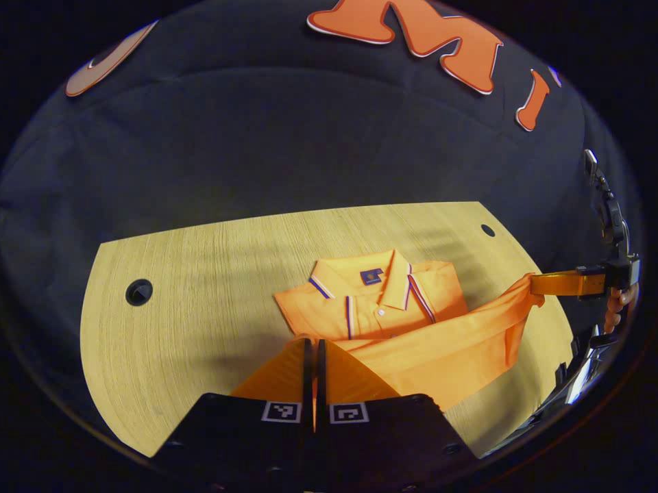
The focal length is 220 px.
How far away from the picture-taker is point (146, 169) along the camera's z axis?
0.787 feet

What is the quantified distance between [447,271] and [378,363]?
0.279 m

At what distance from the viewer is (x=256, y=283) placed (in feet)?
1.062

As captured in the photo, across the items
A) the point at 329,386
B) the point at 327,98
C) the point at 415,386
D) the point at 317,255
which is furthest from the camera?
the point at 317,255

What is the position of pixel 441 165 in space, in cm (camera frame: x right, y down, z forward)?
(27.5, -22.1, 44.6)

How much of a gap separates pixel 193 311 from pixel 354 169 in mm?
391

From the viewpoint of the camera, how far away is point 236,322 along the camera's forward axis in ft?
0.881

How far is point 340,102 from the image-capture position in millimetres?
261

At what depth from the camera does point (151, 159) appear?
0.232 metres

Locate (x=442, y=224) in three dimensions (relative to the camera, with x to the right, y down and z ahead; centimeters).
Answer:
(30.4, -6.8, 52.9)

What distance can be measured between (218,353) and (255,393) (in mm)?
209

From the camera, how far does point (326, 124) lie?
0.954 ft

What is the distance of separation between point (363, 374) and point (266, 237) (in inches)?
13.66

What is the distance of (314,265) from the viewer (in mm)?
368

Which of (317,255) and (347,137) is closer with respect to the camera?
(347,137)

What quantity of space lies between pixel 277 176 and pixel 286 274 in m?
0.191

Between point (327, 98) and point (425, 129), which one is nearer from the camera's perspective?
point (327, 98)

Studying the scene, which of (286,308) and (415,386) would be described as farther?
(286,308)

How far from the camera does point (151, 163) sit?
23.7 cm

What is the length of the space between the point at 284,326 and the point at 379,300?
5.98 inches

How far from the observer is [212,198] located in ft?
1.131

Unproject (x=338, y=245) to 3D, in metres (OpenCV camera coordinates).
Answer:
(0.019, -0.002, 0.412)

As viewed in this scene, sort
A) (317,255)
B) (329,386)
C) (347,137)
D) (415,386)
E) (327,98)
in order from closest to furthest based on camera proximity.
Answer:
(329,386)
(415,386)
(327,98)
(347,137)
(317,255)
